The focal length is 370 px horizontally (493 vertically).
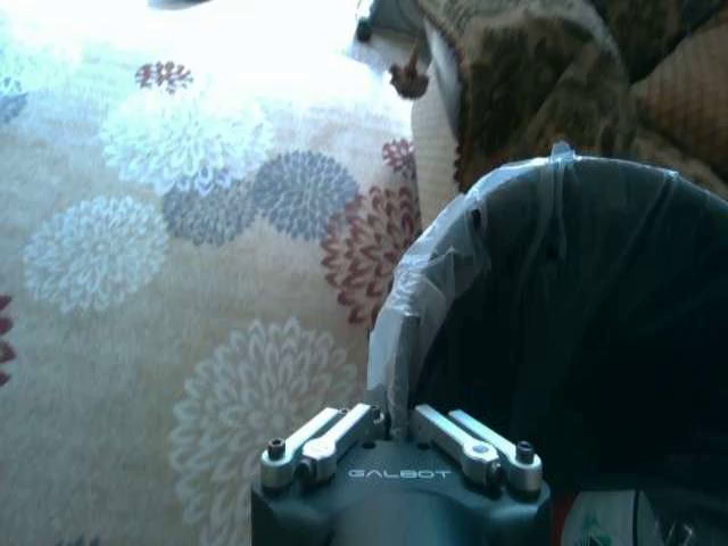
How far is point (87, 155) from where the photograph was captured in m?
0.863

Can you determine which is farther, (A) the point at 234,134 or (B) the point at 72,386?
(A) the point at 234,134

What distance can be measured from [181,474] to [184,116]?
655 millimetres

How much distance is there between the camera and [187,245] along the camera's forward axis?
872 mm

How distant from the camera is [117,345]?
81.5 cm

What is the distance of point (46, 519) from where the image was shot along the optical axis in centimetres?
66.3

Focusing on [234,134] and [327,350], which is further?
[234,134]

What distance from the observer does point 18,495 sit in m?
0.666

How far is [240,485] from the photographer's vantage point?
747 millimetres

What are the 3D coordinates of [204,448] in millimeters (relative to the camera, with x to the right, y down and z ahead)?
(-348, 276, 776)

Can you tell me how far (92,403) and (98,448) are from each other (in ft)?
0.253

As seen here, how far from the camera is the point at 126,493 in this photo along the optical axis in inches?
27.86

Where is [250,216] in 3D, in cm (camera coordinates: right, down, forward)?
(-29.2, -10.8, 91.6)

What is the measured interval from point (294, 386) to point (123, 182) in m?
0.537

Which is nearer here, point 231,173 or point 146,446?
point 146,446

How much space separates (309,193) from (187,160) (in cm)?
30.9

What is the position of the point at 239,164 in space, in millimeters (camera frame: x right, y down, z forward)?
(-326, -210, 933)

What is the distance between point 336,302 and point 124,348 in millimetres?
480

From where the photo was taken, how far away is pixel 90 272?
0.785m

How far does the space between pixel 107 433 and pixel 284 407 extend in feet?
1.187

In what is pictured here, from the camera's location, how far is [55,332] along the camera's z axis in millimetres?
721
